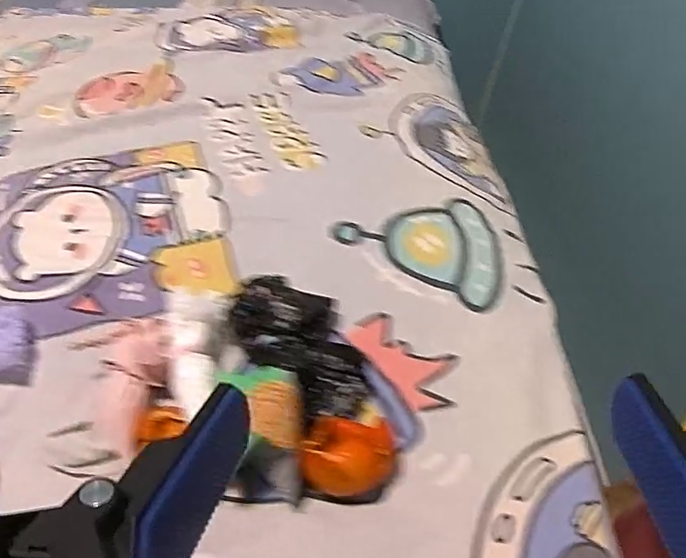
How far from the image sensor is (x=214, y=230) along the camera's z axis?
1.530 ft

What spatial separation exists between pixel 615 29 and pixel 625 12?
47mm

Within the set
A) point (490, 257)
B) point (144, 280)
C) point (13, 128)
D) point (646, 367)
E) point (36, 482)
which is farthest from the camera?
point (646, 367)

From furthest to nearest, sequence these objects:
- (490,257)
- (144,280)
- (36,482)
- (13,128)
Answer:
(13,128) > (490,257) > (144,280) > (36,482)

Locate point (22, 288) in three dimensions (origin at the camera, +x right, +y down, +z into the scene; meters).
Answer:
(-0.285, 0.013, 0.385)

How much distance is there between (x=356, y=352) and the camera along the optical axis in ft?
1.15

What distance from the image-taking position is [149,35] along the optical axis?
800 millimetres

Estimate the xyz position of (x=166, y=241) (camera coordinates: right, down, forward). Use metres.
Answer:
(-0.163, -0.032, 0.449)

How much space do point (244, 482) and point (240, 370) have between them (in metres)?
0.09

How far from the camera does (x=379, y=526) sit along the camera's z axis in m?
0.29

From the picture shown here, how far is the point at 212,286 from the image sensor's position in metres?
0.42

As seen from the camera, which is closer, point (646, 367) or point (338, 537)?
point (338, 537)

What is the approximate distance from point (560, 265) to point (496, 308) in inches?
28.86

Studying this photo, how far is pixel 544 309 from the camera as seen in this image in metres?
0.45

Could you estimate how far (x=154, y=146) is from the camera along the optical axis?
553 mm

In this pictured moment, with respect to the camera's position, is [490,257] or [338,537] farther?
[490,257]

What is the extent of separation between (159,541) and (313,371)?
281 mm

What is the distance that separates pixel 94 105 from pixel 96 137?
0.297ft

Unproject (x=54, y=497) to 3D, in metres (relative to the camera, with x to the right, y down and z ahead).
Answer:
(-0.192, 0.139, 0.269)

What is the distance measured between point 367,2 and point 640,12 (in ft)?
2.12

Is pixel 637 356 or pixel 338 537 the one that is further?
pixel 637 356

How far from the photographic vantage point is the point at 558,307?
107.2 cm

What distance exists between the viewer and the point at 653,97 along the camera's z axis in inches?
29.59
